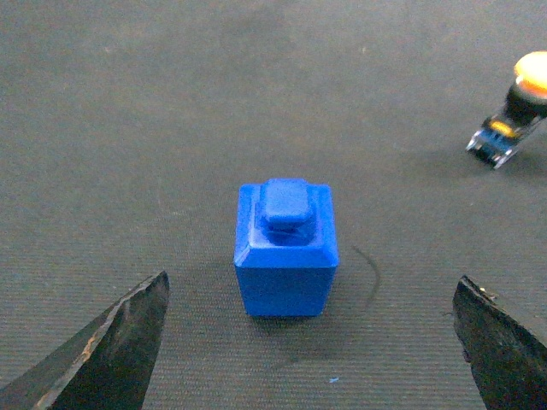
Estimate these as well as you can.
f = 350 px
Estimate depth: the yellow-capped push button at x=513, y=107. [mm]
244 millimeters.

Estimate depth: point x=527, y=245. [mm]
235 millimeters.

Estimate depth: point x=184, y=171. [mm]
271 millimeters.

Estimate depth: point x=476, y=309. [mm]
90 millimeters.

